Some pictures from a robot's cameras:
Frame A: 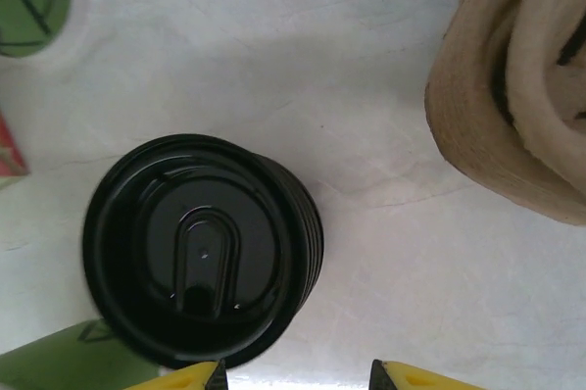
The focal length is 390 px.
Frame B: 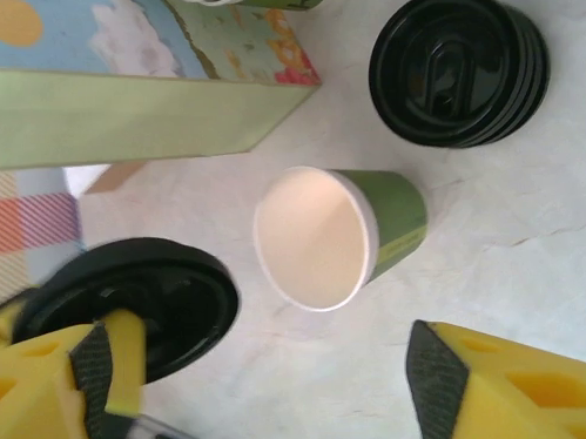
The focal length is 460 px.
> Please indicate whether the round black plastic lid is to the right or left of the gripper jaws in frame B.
Left
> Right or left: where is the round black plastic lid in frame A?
Left
